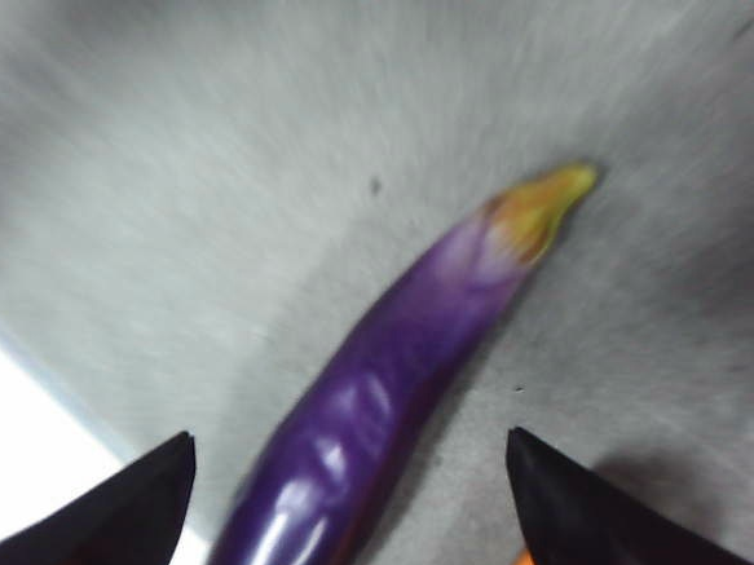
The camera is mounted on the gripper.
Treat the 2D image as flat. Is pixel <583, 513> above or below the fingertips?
below

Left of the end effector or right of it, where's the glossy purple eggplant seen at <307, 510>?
left

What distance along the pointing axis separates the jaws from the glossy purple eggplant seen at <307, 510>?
4.0 cm

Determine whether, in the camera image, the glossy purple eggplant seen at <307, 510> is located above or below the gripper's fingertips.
below

